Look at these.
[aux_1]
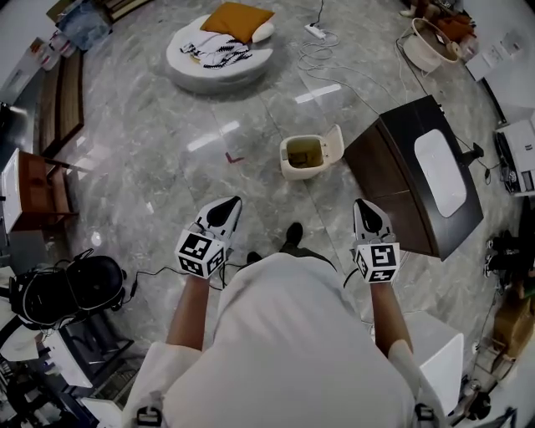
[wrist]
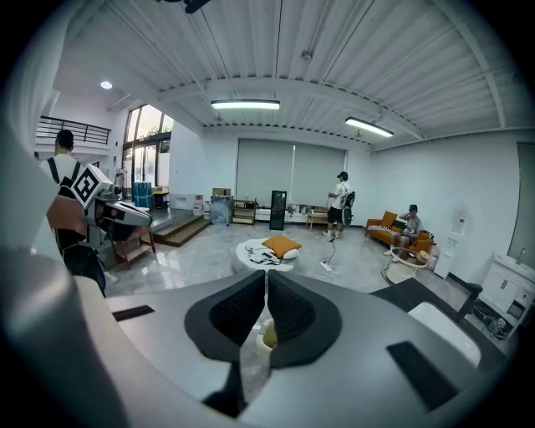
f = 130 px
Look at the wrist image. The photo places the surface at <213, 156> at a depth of 3.50 m.
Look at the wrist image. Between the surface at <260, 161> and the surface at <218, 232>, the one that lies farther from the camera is the surface at <260, 161>.
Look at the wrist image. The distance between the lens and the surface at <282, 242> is 1.85 m.
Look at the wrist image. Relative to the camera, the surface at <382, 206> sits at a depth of 3.00 m.
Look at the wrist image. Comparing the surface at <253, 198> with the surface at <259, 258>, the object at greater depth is the surface at <253, 198>.
